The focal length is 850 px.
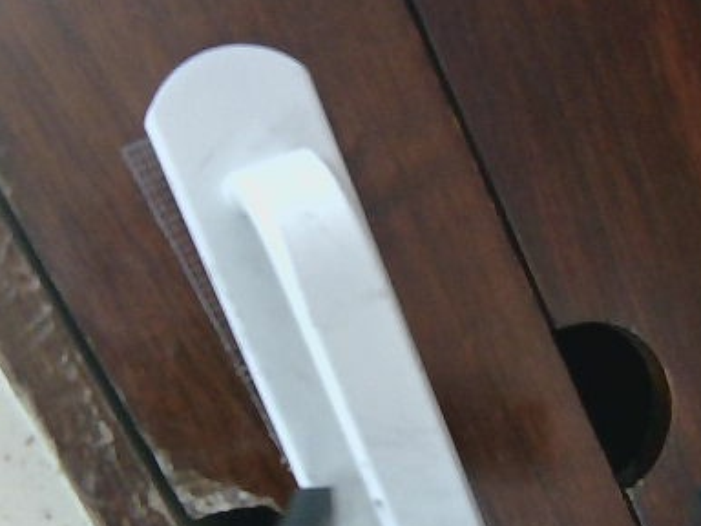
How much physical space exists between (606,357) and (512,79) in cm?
6.1

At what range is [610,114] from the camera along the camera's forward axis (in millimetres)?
172

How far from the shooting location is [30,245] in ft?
0.509

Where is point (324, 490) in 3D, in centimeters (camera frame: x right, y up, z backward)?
(-0.4, -3.8, -14.4)

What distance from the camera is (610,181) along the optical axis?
0.173 meters

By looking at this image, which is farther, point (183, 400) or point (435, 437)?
point (183, 400)

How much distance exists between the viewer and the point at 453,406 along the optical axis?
0.556 feet

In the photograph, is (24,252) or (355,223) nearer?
(355,223)

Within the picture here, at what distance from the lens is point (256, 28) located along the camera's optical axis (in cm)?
16.0

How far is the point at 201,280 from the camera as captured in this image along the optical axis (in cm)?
16.0

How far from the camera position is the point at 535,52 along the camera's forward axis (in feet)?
0.555

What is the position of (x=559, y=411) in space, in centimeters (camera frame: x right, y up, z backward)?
(4.3, -3.1, -17.3)

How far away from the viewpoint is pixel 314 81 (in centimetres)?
16.2

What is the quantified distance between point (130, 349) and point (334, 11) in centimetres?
7.2

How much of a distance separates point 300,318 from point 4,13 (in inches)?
2.96

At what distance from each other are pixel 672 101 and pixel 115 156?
111 mm

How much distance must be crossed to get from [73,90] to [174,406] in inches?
2.29

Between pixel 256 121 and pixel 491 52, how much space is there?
50mm

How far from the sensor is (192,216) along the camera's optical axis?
0.495 feet

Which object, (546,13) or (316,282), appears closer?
(316,282)

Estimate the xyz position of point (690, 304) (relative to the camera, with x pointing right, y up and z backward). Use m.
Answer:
(0.073, -0.009, -0.177)
